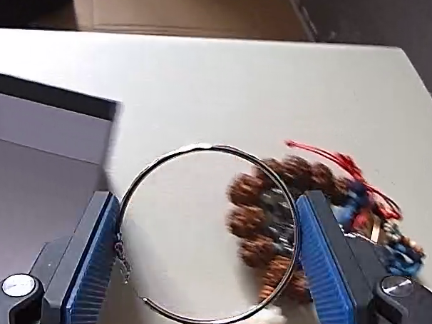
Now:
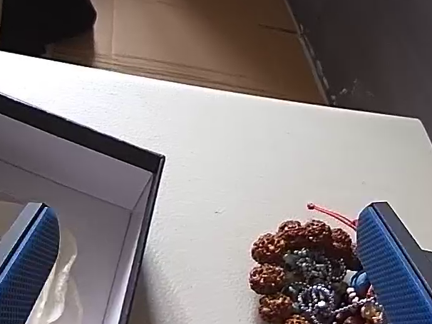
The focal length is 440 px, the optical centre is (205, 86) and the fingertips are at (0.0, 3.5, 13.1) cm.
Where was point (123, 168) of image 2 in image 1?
[83, 120]
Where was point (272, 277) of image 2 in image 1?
[251, 219]
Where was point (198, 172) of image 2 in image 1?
[166, 118]
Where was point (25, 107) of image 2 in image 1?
out of view
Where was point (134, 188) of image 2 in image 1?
[96, 141]
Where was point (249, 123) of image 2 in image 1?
[220, 65]
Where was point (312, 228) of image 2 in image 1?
[290, 164]
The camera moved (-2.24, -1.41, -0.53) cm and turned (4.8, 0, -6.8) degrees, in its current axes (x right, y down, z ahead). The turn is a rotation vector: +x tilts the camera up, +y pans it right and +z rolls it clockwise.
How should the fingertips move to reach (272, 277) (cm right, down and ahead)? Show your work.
Same point in image 1: (251, 219)
Lens distortion: too large to triangulate
Estimated depth ≈ 21.7 cm
Right of the camera ≈ 3.6 cm
Down from the camera ≈ 10.1 cm
From the fingertips = (right, down, depth) - fingertips = (3.6, 10.1, 21.7) - (0.0, 3.5, 13.1) = (3.6, 6.6, 8.6) cm
Between the fingers? no
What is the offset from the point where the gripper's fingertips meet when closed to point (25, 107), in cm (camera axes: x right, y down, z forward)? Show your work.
Same point in image 1: out of view, so can't triangulate
Estimated depth ≈ 19.7 cm
Right of the camera ≈ -8.6 cm
Down from the camera ≈ 1.0 cm
From the fingertips = (right, down, depth) - fingertips = (-8.6, 1.0, 19.7) - (0.0, 3.5, 13.1) = (-8.6, -2.5, 6.6) cm
Between the fingers? no
